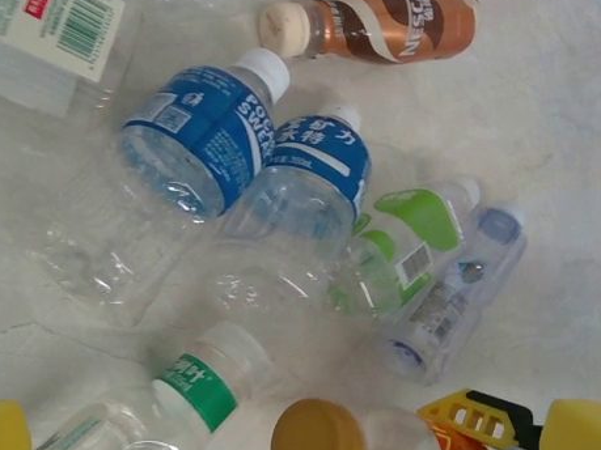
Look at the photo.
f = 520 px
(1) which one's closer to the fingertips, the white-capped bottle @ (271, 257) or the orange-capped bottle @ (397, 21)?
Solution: The white-capped bottle.
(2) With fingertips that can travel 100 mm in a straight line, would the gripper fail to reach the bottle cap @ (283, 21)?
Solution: Yes.
